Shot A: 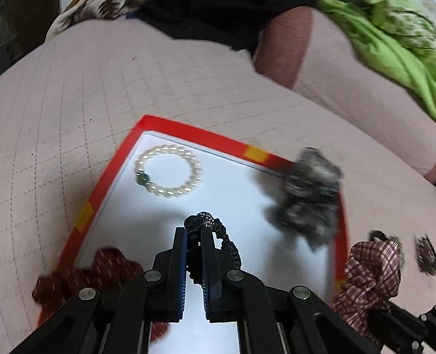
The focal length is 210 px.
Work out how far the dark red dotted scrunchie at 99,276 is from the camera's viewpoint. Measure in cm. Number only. 11.3
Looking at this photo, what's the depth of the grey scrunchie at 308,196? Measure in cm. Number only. 20.4
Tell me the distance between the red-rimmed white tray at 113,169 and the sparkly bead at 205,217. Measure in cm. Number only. 10.8
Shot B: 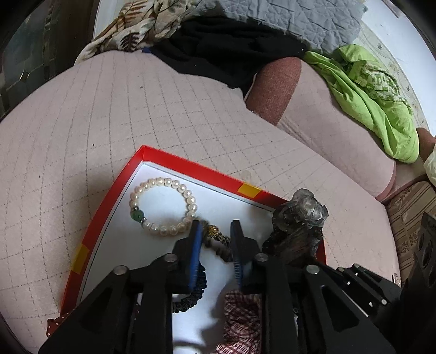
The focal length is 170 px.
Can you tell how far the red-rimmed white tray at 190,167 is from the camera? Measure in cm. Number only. 18.8
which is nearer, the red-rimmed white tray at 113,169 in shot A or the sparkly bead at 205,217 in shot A sparkly bead
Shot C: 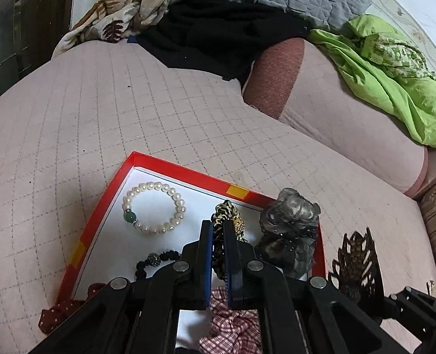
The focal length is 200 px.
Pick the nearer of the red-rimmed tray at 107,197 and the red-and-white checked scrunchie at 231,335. red-and-white checked scrunchie
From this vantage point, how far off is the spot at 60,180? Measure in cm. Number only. 19.3
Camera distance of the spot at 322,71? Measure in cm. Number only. 40.8
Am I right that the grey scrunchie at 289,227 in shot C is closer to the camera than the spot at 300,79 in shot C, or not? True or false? True
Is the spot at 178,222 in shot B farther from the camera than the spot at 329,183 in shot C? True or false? False
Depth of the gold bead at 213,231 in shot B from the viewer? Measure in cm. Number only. 16.1
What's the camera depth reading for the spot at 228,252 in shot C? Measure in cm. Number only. 9.0
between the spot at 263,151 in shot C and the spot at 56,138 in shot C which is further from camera spot at 263,151 in shot C
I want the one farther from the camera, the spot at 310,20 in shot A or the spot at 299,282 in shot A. spot at 310,20 in shot A
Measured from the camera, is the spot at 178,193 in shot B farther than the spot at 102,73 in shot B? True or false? False
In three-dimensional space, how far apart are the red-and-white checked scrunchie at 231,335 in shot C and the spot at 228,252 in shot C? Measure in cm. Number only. 10.3
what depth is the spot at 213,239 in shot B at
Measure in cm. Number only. 15.9
